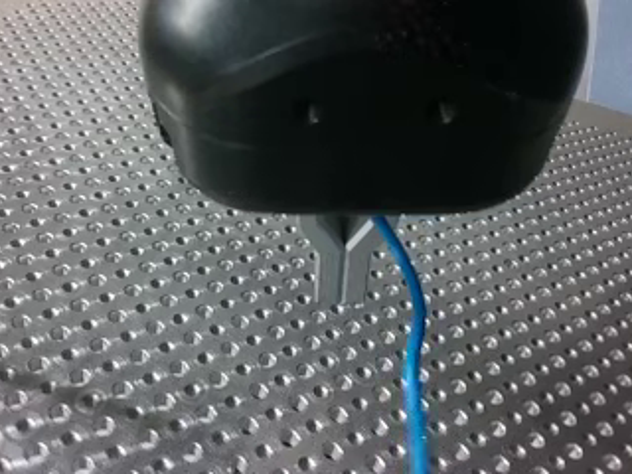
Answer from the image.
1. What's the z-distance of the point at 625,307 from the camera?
About 402 millimeters.
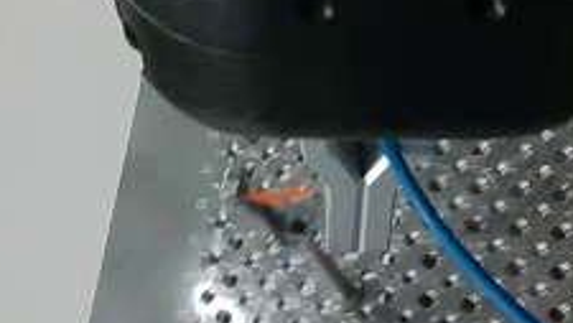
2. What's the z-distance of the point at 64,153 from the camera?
About 446 millimeters.
